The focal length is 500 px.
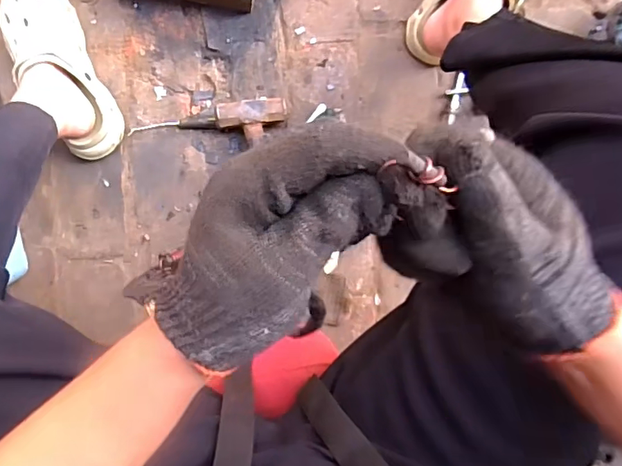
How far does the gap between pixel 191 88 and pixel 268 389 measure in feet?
1.45

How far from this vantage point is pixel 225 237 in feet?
0.68

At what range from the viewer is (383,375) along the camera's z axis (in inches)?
18.60

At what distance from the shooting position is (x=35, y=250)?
28.37 inches

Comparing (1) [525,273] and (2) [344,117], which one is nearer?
(1) [525,273]

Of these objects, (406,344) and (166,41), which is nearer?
(406,344)

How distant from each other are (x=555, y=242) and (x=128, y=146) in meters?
0.64

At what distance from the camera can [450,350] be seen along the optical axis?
1.387 ft

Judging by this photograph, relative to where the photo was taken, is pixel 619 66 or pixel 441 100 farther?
pixel 441 100

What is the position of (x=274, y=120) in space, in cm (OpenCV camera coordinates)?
(-5.7, -16.4, 72.4)

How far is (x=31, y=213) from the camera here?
0.72 metres

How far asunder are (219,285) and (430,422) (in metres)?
0.29

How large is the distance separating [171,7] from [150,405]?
656 millimetres

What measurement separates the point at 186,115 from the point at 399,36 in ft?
1.10

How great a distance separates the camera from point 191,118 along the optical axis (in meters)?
0.74

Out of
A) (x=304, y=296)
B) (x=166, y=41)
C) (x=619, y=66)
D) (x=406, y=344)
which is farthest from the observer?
(x=166, y=41)

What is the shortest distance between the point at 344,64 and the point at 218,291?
0.62 m

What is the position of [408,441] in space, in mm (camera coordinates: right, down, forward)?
(73, 169, 447)

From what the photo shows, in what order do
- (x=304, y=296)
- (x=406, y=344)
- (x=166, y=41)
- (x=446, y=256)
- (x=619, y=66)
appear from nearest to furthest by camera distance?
1. (x=304, y=296)
2. (x=446, y=256)
3. (x=619, y=66)
4. (x=406, y=344)
5. (x=166, y=41)

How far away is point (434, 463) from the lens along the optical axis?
1.454 ft

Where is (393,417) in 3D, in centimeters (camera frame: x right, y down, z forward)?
(6.3, 15.3, 45.7)

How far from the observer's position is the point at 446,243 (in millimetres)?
237

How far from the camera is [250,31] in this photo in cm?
73.1
